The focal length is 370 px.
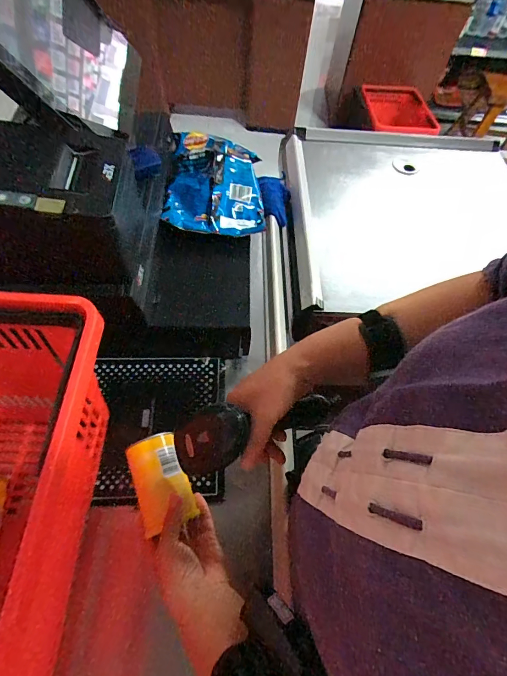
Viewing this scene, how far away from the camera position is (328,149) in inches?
37.62

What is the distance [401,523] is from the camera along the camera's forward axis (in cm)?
18.2

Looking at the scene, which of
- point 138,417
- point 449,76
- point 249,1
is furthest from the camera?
point 449,76

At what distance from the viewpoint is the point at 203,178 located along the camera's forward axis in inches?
24.27

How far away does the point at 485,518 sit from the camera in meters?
0.147

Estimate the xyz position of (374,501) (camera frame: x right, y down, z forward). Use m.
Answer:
(0.068, 0.091, 0.204)

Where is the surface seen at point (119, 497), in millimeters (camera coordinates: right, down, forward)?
(-191, 228, 522)

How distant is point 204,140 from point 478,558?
68.7cm

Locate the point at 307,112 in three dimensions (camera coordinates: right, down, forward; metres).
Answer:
(0.345, -1.443, 2.349)

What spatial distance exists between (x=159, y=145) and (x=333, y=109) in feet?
6.551

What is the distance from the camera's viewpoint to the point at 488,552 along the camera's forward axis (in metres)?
0.140

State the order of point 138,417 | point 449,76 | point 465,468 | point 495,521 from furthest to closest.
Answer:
1. point 449,76
2. point 138,417
3. point 465,468
4. point 495,521

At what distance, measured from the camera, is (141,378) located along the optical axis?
1.988 ft

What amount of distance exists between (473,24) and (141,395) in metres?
2.357

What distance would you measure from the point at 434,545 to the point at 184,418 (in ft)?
1.517

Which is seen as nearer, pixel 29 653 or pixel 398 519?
pixel 398 519

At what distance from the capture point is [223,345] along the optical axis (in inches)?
24.70

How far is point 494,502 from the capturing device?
0.147m

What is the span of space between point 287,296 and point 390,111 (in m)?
1.861

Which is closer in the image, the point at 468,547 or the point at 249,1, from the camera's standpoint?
the point at 468,547

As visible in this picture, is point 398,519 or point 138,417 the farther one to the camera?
point 138,417

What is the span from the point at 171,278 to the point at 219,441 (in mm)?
274

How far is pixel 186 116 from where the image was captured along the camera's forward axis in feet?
7.417
